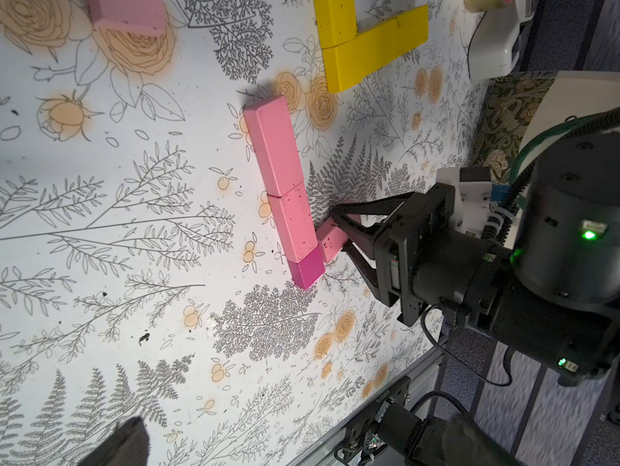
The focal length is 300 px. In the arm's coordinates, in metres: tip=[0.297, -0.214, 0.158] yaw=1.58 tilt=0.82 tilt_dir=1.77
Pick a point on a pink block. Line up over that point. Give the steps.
Pink block: pixel (268, 117)
Going straight down, the gripper lands at: (129, 292)
Gap right in the picture: about 0.096 m
Gap up in the picture: about 0.094 m
Picture right, in the arm's axes = (cos(yaw), sin(yaw)) = (cos(1.58), sin(1.58)) = (-0.009, 1.000)
Picture up, in the arm's axes = (-sin(yaw), cos(yaw)) = (-1.000, -0.009)
Move = gap right * picture right + gap up * picture up = 0.096 * (-0.009, 1.000) + 0.094 * (-1.000, -0.009) = (-0.095, 0.095) m
New position = tip + move = (0.297, -0.214) + (-0.095, 0.095) = (0.202, -0.119) m
Distance to move = sqrt((-0.095)^2 + 0.095^2) = 0.134 m
Already lined up (within 0.02 m)? 0.134 >= 0.02, so no
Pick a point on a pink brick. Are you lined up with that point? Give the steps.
Pink brick: pixel (292, 215)
Going straight down, the gripper lands at: (129, 292)
Gap right in the picture: about 0.120 m
Gap up in the picture: about 0.028 m
Picture right, in the arm's axes = (cos(yaw), sin(yaw)) = (cos(1.58), sin(1.58)) = (-0.009, 1.000)
Picture up, in the arm's axes = (-sin(yaw), cos(yaw)) = (-1.000, -0.009)
Move = gap right * picture right + gap up * picture up = 0.120 * (-0.009, 1.000) + 0.028 * (-1.000, -0.009) = (-0.029, 0.120) m
New position = tip + move = (0.297, -0.214) + (-0.029, 0.120) = (0.268, -0.094) m
Distance to move = sqrt((-0.029)^2 + 0.120^2) = 0.123 m
Lined up (within 0.02 m)? 0.123 >= 0.02, so no
